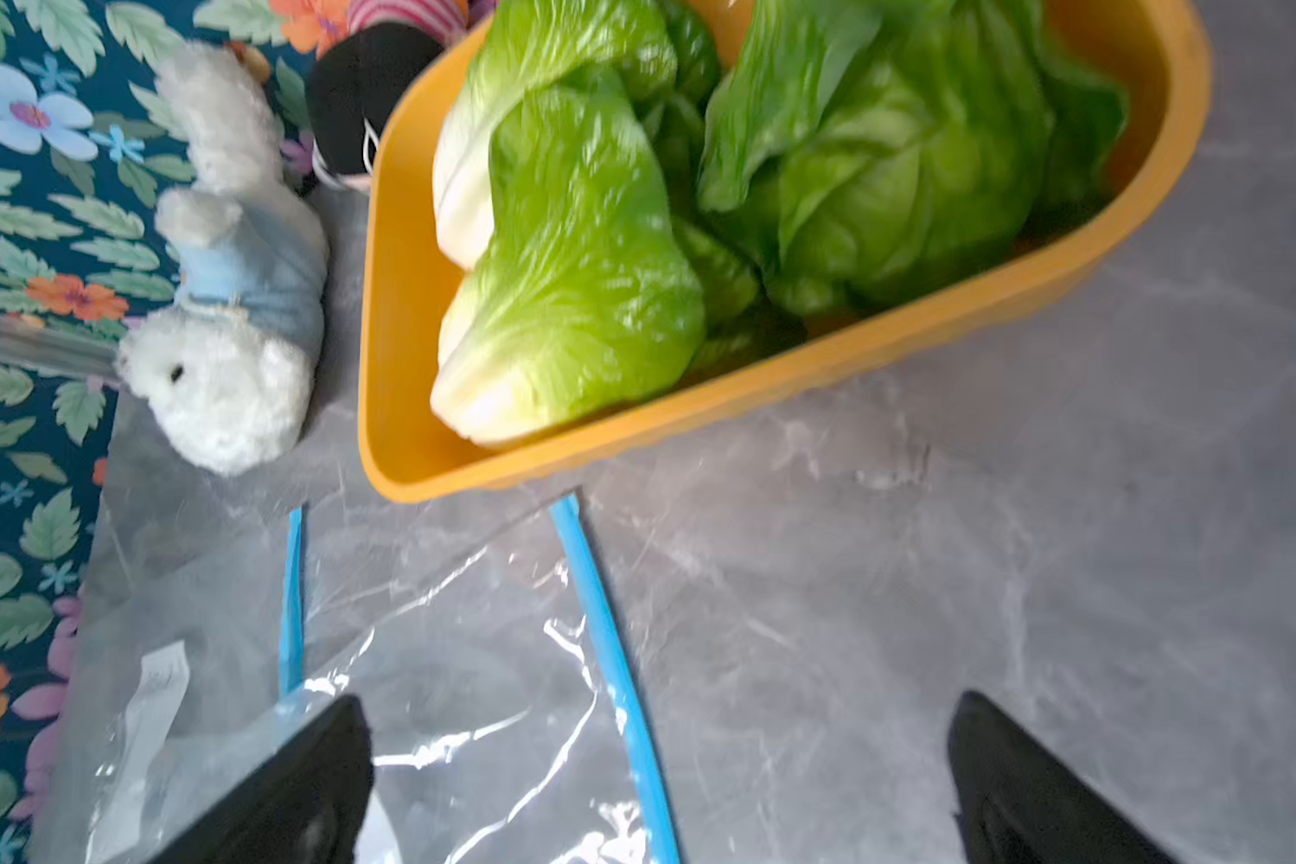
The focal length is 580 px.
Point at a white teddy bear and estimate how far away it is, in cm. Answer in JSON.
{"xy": [215, 359], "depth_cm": 40.6}
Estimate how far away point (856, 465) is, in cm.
23.8
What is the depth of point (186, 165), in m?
0.54
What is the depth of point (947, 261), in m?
0.19
